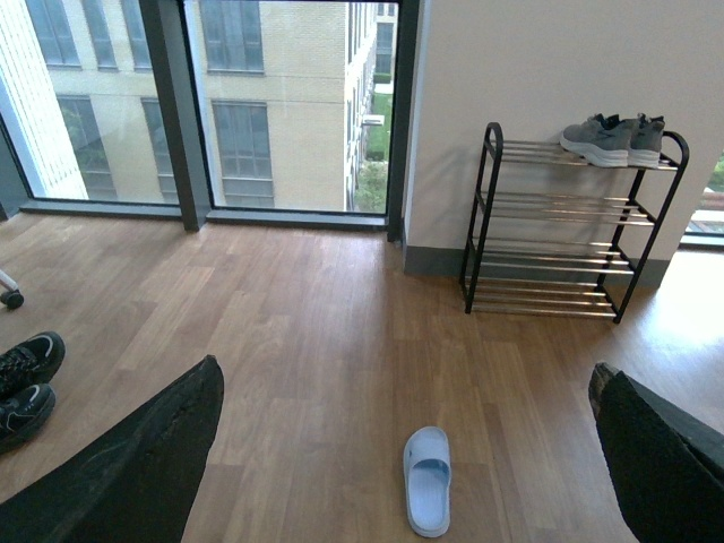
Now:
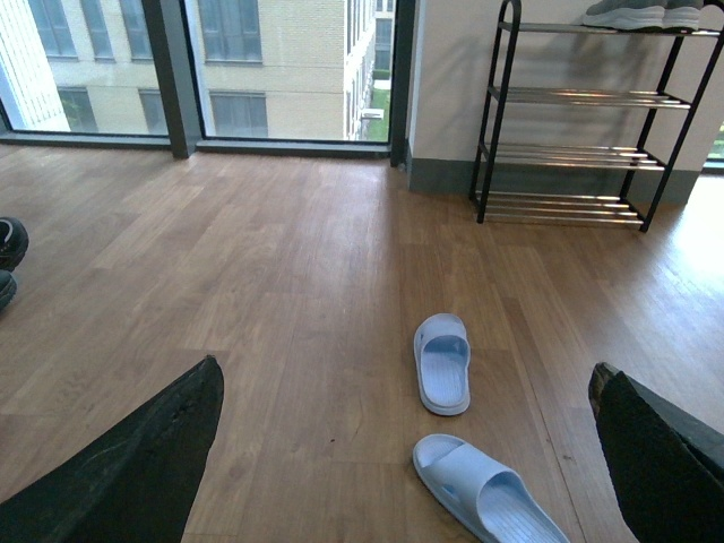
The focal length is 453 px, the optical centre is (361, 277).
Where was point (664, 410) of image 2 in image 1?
on the gripper
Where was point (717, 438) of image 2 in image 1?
on the gripper
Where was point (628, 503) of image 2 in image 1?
on the gripper
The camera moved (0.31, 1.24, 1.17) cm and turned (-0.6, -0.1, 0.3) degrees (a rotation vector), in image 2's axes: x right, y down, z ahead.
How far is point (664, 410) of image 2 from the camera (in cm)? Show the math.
In image 1: it moves with the camera, so can't triangulate
Depth: about 8.0 cm
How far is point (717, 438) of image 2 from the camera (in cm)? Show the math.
In image 1: it moves with the camera, so can't triangulate
Depth: about 7.3 cm
